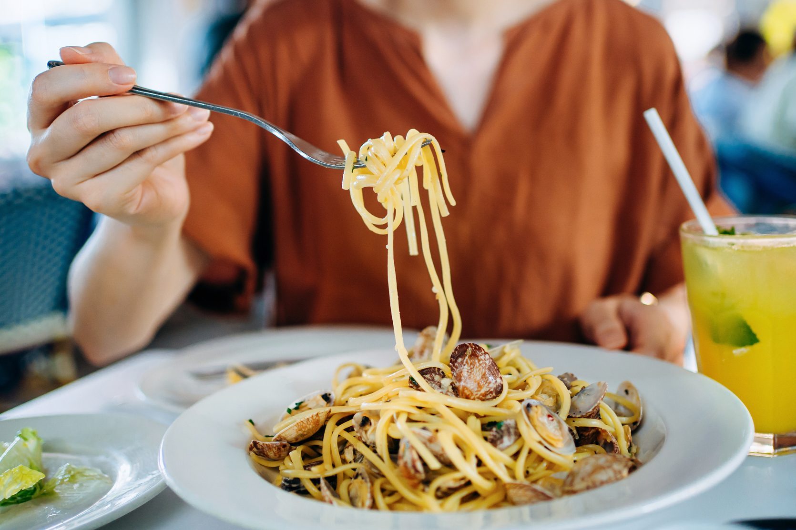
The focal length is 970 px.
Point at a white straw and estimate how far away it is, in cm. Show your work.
Pixel: (680, 170)
Endpoints: (648, 110), (712, 234)
Apparent size = sqrt((712 - 648)**2 + (234 - 110)**2) = 140 px
Actual size ~ 7.8 cm
Depth = focal length * actual size / apparent size = 970 * 7.8 / 140 = 54.0 cm
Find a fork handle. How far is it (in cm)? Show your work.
Pixel: (205, 106)
Endpoints: (49, 60), (300, 151)
Apparent size = sqrt((300 - 49)**2 + (151 - 60)**2) = 267 px
Actual size ~ 13.9 cm
Depth = focal length * actual size / apparent size = 970 * 13.9 / 267 = 50.5 cm
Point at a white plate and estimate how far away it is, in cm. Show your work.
Pixel: (665, 442)
Endpoints: (160, 462), (749, 434)
Apparent size = sqrt((749 - 160)**2 + (462 - 434)**2) = 590 px
Actual size ~ 26.3 cm
Depth = focal length * actual size / apparent size = 970 * 26.3 / 590 = 43.2 cm
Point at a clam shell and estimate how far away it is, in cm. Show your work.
Pixel: (596, 472)
Endpoints: (564, 483), (632, 461)
Apparent size = sqrt((632 - 564)**2 + (483 - 461)**2) = 71 px
Actual size ~ 3.1 cm
Depth = focal length * actual size / apparent size = 970 * 3.1 / 71 = 42.4 cm
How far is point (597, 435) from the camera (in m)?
0.468
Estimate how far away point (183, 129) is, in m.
0.519
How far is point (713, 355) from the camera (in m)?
0.514
